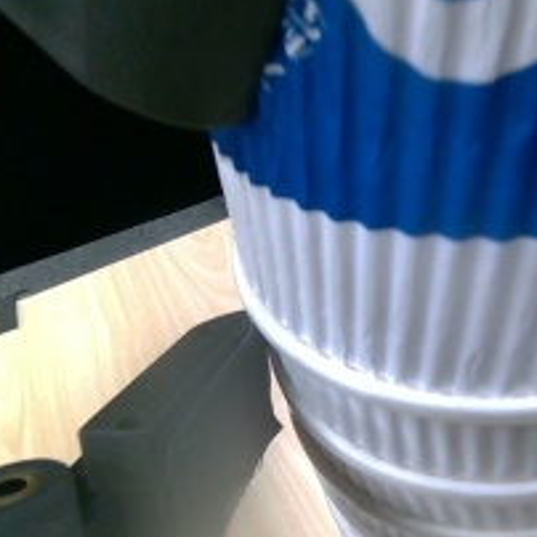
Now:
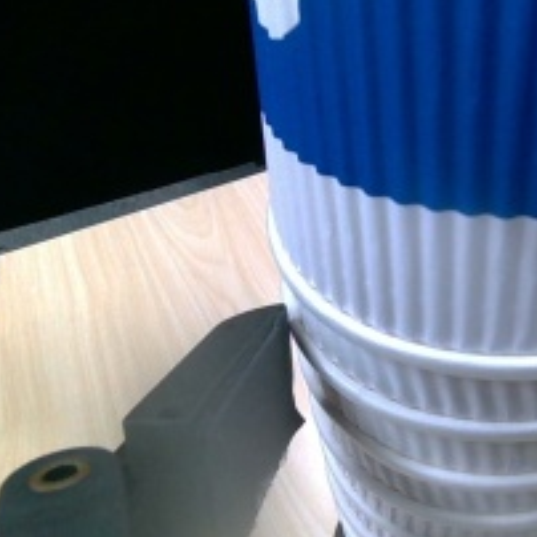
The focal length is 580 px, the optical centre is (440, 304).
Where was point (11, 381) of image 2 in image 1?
[41, 425]
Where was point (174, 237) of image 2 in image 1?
[190, 272]
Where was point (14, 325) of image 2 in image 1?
[41, 369]
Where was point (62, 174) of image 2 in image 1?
[80, 205]
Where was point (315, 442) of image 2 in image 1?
hidden
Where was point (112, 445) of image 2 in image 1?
hidden
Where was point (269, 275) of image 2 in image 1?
hidden
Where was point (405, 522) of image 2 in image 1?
out of view
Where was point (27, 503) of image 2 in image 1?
on the gripper
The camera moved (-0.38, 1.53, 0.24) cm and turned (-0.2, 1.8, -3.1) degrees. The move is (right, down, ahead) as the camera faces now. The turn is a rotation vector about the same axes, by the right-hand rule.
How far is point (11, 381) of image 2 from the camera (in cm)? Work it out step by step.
Match in image 1: (41, 425)
Lens distortion: small
With the camera's turn undone = (41, 425) rotated by (0.2, -1.8, 3.1) degrees = (8, 403)
Disparity in y = 403 - 381 = 22 px
Pixels from centre = 403 - 304 = 99 px
Depth = (focal length × move down - pixels from centre × move ahead) / disparity = (580 × 1.53 - 99 × 0.24) / 22 = (887.4 - 23.76) / 22 = 863.64 / 22 = 39.3 cm
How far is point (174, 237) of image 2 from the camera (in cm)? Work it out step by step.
Match in image 1: (190, 272)
Lens distortion: small
With the camera's turn undone = (190, 272) rotated by (0.2, -1.8, 3.1) degrees = (170, 255)
Disparity in y = 255 - 237 = 18 px
Pixels from centre = 255 - 304 = -49 px
Depth = (focal length × move down - pixels from centre × move ahead) / disparity = (580 × 1.53 - (-49) × 0.24) / 18 = (887.4 - (-11.76)) / 18 = 899.16 / 18 = 50.0 cm
